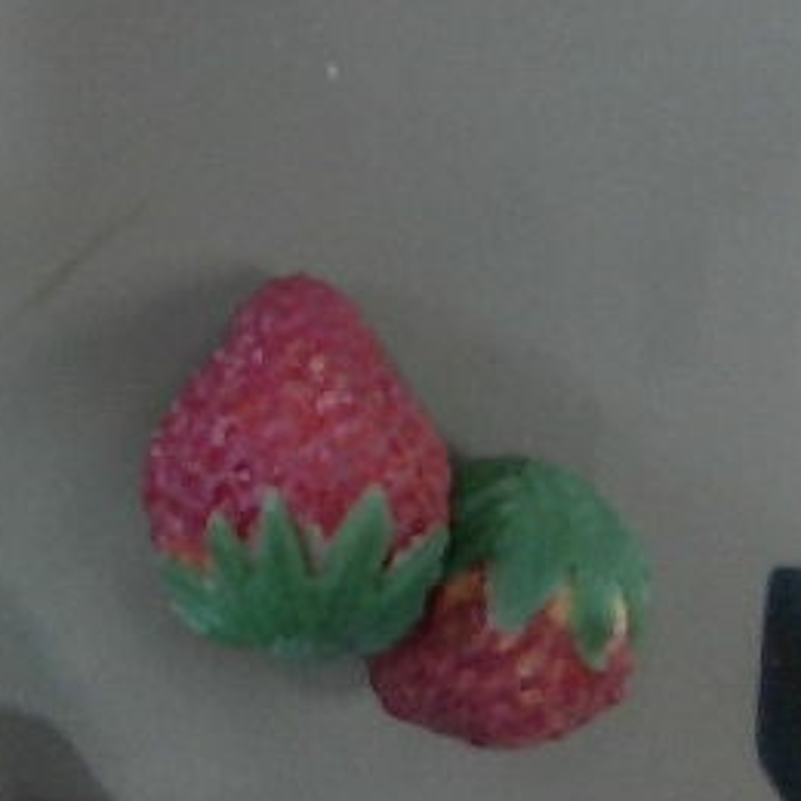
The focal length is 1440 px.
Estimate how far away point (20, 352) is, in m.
0.156
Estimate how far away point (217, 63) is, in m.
0.152
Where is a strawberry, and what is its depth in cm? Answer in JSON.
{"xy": [300, 472], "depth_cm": 14.1}
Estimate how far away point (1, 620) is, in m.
0.166
